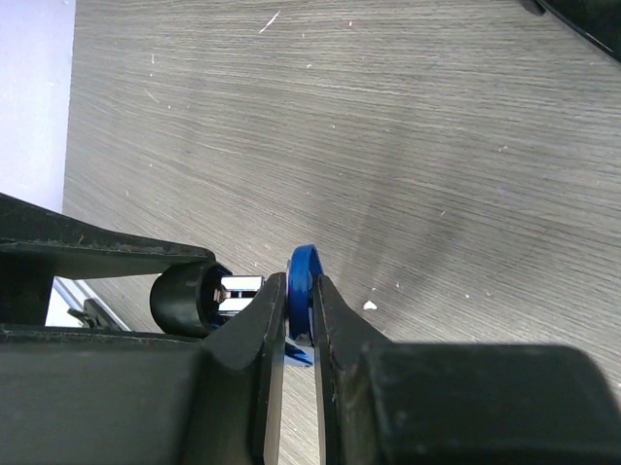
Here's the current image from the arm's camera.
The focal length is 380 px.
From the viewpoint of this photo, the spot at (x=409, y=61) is 24.1 cm away.
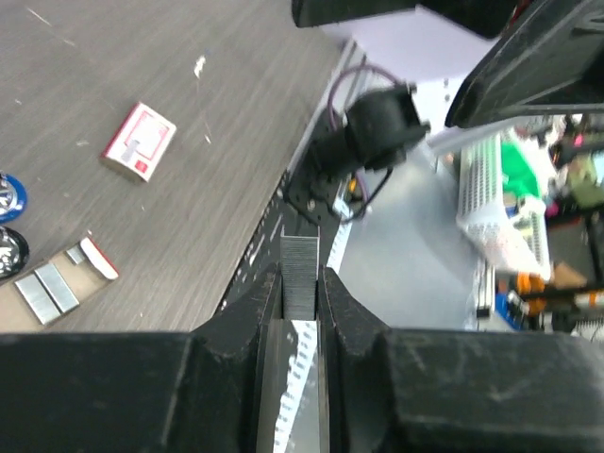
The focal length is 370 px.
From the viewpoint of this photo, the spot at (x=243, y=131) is 43.6 cm away.
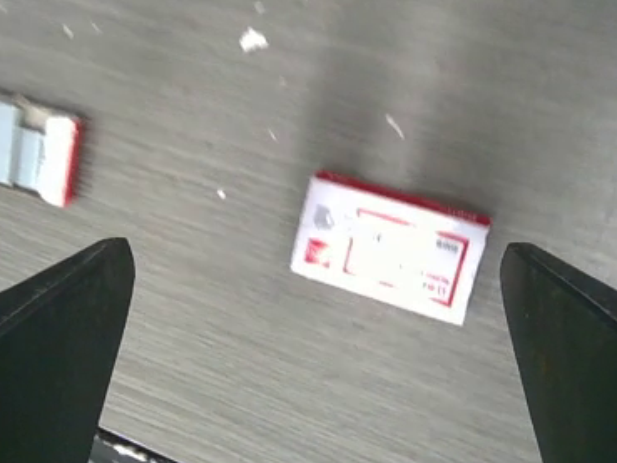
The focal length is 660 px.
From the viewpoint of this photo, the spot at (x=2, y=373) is 9.5 cm away.
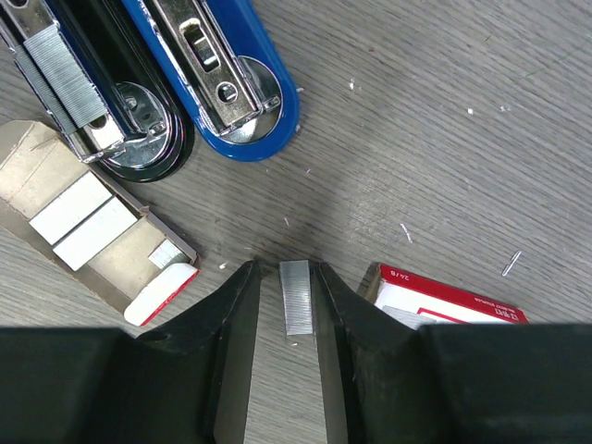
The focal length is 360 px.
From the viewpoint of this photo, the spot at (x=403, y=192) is 14.2 cm away.
